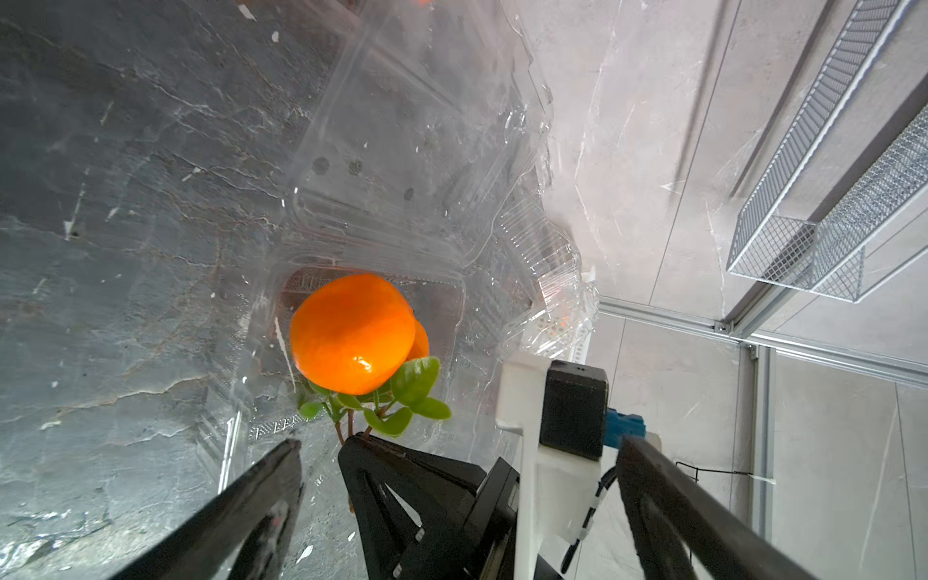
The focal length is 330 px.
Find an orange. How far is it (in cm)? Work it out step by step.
Location: (353, 325)
Edge pixels: (312, 294), (392, 374)
Apparent size = sqrt((392 - 312)^2 + (374 - 294)^2) = 113 px
True size ≈ 5.3 cm
Depth = focal length * true size / apparent size = 330 * 5.3 / 113 = 15.5 cm
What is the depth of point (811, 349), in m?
0.701
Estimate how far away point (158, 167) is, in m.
0.133
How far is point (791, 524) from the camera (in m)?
0.617
